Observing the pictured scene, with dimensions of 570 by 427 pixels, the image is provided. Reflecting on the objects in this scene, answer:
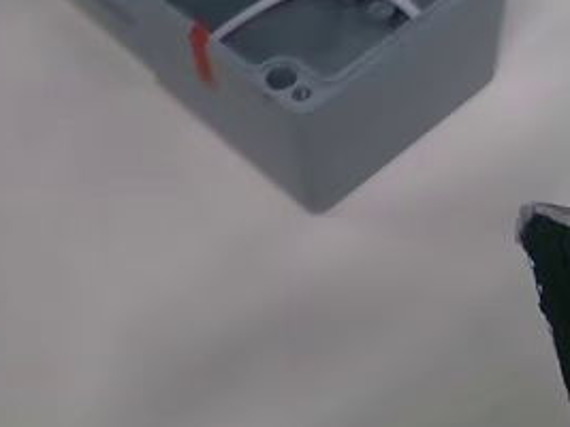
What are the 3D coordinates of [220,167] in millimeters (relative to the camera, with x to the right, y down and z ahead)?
(-19, -13, 241)

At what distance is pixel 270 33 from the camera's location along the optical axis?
0.262m

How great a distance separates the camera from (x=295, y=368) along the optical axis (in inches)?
7.83

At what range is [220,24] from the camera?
26.5 centimetres

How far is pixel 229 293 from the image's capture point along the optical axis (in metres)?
0.216

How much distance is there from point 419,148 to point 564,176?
0.038 metres

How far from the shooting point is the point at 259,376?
0.654 feet

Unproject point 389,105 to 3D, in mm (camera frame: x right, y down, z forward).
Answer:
(26, -27, 216)

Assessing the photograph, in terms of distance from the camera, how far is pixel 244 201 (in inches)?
9.19

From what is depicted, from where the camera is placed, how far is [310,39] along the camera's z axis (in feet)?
0.848

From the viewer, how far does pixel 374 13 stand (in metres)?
0.259

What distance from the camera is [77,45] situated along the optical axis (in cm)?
28.0

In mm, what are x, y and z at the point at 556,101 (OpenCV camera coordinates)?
(74, -31, 237)

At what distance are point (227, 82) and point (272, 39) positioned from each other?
0.163ft
